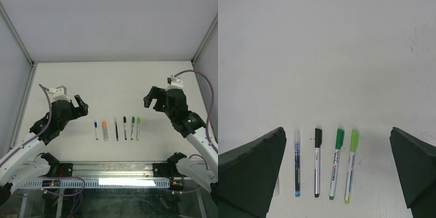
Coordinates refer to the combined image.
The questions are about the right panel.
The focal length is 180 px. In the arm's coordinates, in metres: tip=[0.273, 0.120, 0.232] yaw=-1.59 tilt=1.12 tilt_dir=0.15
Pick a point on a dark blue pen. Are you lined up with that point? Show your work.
Dark blue pen: pixel (297, 168)
Going straight down, the gripper lands at: (375, 140)
Error right in the image ≈ -0.169 m
Error up in the image ≈ -0.058 m
Image right, in the arm's axes = (cos(yaw), sin(yaw)) = (cos(-1.59), sin(-1.59)) = (-0.019, -1.000)
Image up, in the arm's axes = (-sin(yaw), cos(yaw)) = (1.000, -0.019)
Move = error right × image right + error up × image up = -0.169 × (-0.019, -1.000) + (-0.058) × (1.000, -0.019) = (-0.055, 0.170) m
Target = tip + move = (0.273, 0.120) + (-0.055, 0.170) = (0.218, 0.290) m
Distance to move = √((-0.055)² + 0.170²) = 0.179 m
Lined up (within 0.02 m)? 0.179 ≥ 0.02, so no
